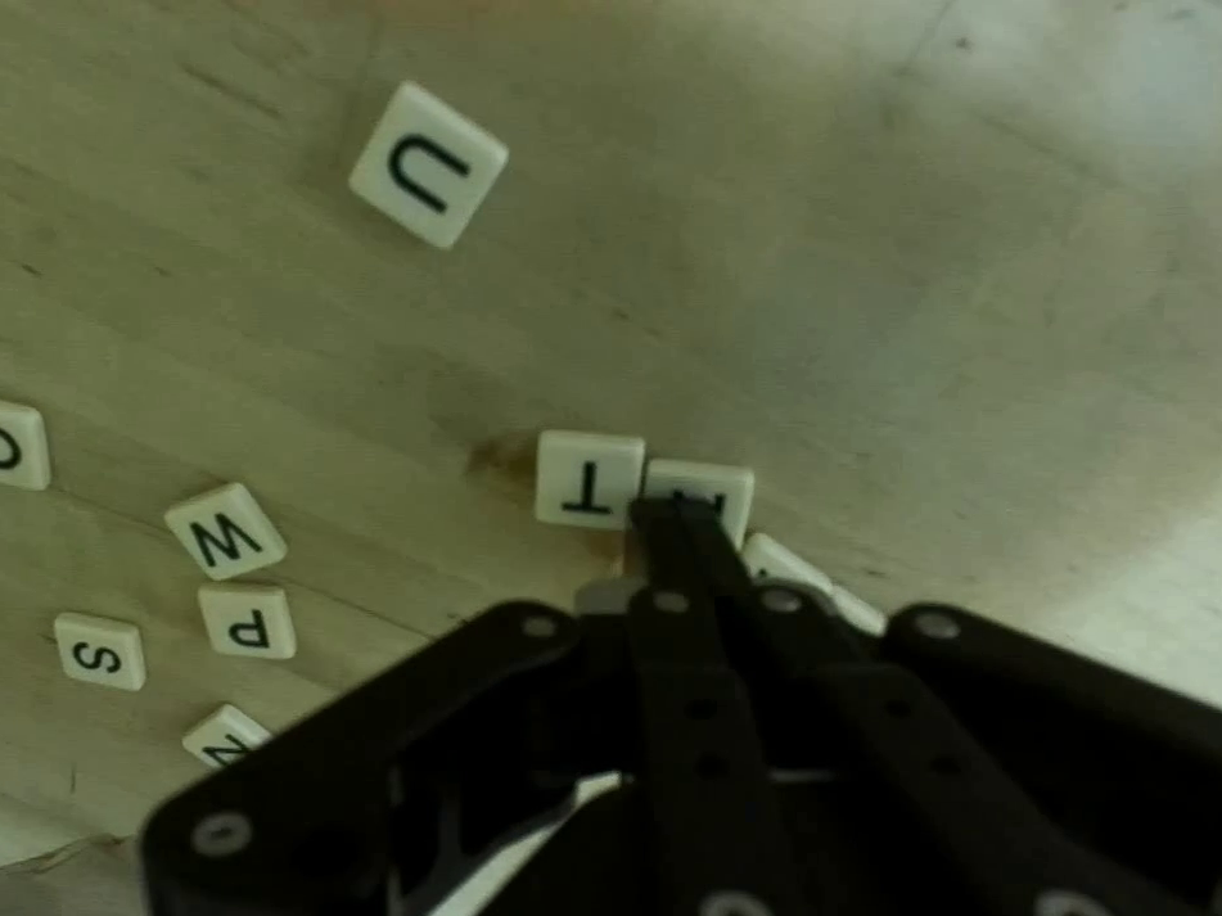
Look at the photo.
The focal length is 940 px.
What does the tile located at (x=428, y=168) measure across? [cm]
1.9 centimetres
